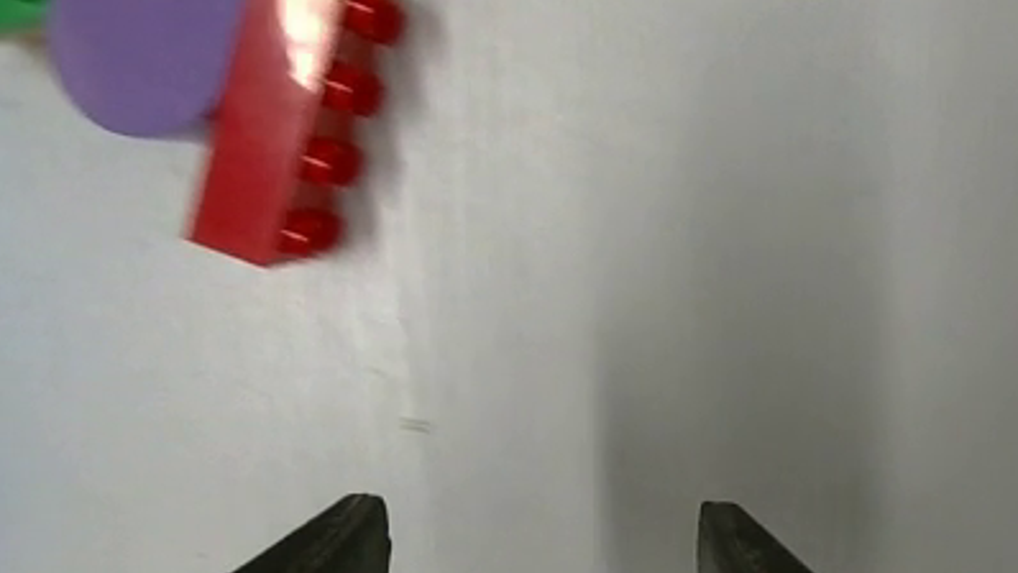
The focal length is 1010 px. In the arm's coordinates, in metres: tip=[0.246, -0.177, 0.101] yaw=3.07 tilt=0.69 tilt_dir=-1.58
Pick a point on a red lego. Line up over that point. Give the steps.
Red lego: pixel (287, 101)
Spot straight below the gripper: (573, 405)
Error right in the image: about -0.056 m
Error up in the image: about 0.067 m
Image right, in the arm's axes = (cos(yaw), sin(yaw)) = (cos(3.07), sin(3.07)) = (-0.997, 0.072)
Image up, in the arm's axes = (-sin(yaw), cos(yaw)) = (-0.072, -0.997)
Move = error right * image right + error up * image up = -0.056 * (-0.997, 0.072) + 0.067 * (-0.072, -0.997) = (0.051, -0.071) m
Goal = tip + move = (0.246, -0.177) + (0.051, -0.071) = (0.297, -0.248) m
Length of the move = sqrt(0.051^2 + (-0.071)^2) = 0.087 m
Already lined up (within 0.02 m)? 0.087 >= 0.02, so no
